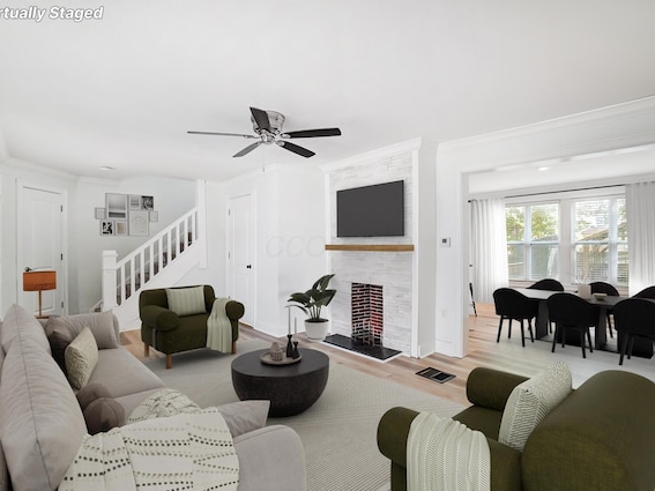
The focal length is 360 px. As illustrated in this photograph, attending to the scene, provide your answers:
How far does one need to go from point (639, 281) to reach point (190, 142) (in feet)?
23.0

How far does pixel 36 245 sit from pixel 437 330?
5992 millimetres

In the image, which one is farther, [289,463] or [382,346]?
[382,346]

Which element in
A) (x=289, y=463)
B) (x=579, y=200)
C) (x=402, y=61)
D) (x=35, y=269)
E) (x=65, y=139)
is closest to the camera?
(x=289, y=463)

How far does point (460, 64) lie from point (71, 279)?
6.86m

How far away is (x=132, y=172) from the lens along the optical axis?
5.89m

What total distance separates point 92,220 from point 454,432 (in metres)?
7.10

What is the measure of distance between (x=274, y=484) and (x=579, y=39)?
8.87 feet

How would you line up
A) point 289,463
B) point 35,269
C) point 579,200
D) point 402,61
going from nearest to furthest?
point 289,463, point 402,61, point 35,269, point 579,200

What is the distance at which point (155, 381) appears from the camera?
2.51 metres

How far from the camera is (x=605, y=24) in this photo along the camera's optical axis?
192 cm

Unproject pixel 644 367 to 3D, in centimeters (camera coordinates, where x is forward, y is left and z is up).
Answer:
(381, -341, -132)

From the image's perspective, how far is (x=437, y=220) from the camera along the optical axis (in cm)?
442

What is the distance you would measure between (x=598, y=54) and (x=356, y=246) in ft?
10.3

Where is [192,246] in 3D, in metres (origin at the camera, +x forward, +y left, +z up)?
(6.41, 2.34, -0.02)

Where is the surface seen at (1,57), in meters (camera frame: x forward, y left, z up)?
(2.36, 2.05, 1.19)

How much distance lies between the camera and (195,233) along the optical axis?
6521 mm

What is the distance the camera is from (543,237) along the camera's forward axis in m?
7.28

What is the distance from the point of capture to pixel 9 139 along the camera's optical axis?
4.16 metres

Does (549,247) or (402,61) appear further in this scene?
(549,247)

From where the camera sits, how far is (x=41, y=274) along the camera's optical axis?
432 cm

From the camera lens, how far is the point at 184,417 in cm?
114

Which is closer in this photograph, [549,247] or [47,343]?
[47,343]
